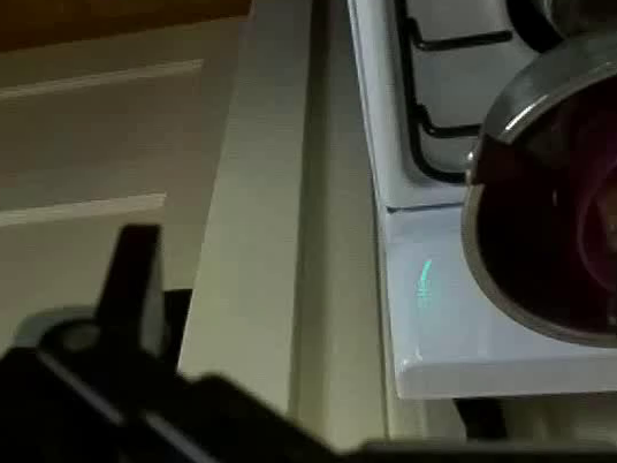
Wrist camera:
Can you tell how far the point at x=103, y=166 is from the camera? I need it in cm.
115.8 centimetres

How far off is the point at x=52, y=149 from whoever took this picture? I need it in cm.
122.1 centimetres

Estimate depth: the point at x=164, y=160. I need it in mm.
1141 millimetres

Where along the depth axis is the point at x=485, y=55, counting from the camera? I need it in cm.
52.5 centimetres

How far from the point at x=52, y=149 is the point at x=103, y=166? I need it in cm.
11.6 centimetres

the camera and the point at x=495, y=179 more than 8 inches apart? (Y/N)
Y

